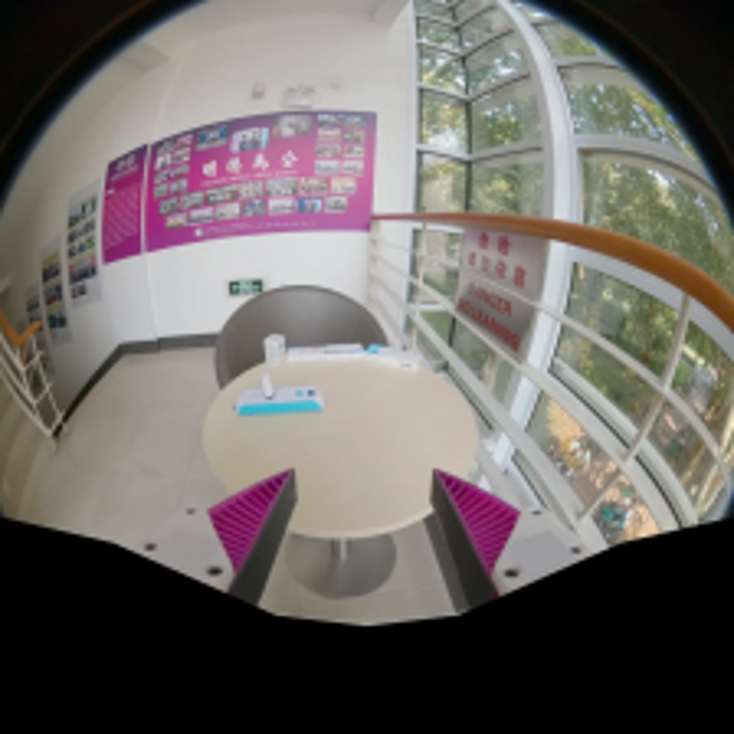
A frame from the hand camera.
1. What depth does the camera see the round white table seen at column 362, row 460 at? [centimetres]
48.7 centimetres
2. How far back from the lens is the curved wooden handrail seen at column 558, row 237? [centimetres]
41.3 centimetres
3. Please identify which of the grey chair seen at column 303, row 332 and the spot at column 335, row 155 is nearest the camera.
the grey chair seen at column 303, row 332
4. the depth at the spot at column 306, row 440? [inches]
20.6 inches
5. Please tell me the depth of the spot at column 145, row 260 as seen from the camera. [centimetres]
199.9 centimetres
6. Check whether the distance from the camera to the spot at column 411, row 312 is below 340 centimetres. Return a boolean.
true
